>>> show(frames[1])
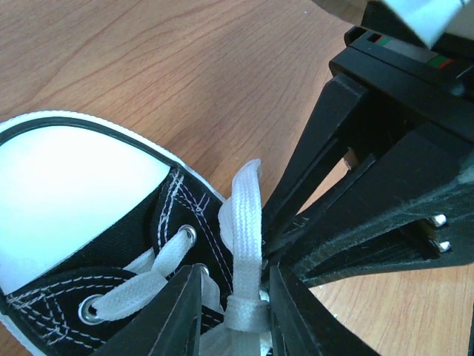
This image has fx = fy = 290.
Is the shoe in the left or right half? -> left
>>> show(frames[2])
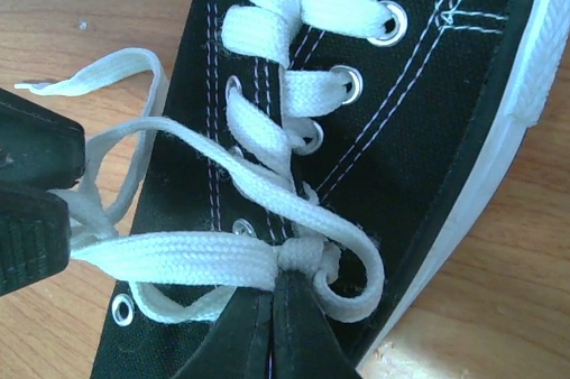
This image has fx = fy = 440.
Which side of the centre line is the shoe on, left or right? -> right
